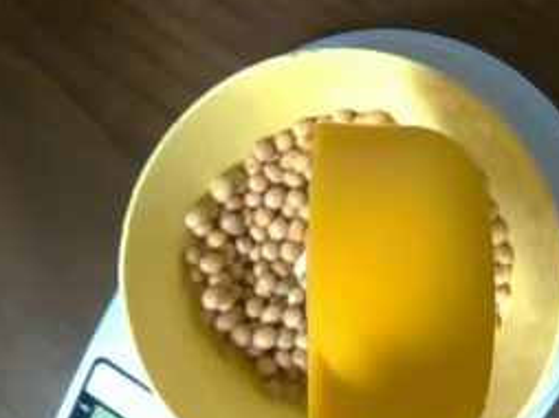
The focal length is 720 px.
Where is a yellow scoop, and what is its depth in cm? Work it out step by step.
Position in the image: (401, 210)
Edges: (311, 293), (491, 293)
Apparent span = 491 - 311 = 180 px
Real span ≈ 3.0 cm
Distance = focal length * real span / apparent span = 720 * 3.0 / 180 = 12.0 cm
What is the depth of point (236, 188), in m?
0.221
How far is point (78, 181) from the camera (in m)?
0.293
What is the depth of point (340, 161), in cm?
12.0
